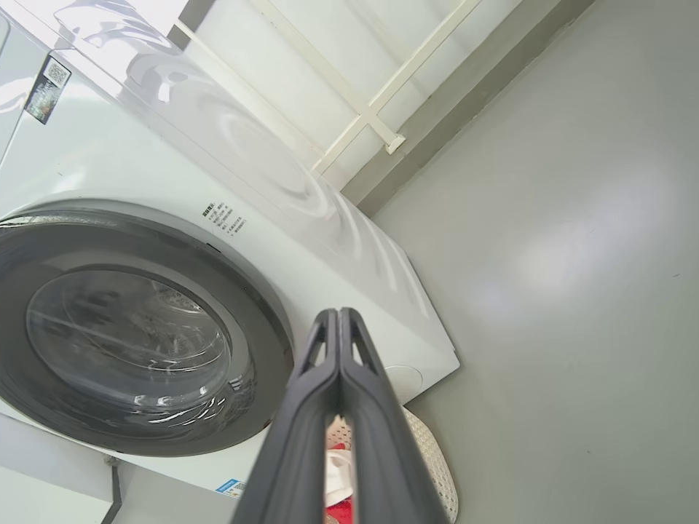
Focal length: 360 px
From the viewpoint of this photo, the point at (x=140, y=258) is 41 cm away.
Between the point at (x=421, y=76) and the point at (x=516, y=496), the more distant from the lens is the point at (x=421, y=76).
Weighing the point at (x=644, y=65) against the point at (x=76, y=391) for camera distance, the nearer is the point at (x=76, y=391).
The real-world distance between the point at (x=140, y=258) and the point at (x=421, y=76) is approximately 117 cm.
The depth of the point at (x=160, y=102) is 42 cm.
The point at (x=679, y=367) sits 40 cm from the camera.
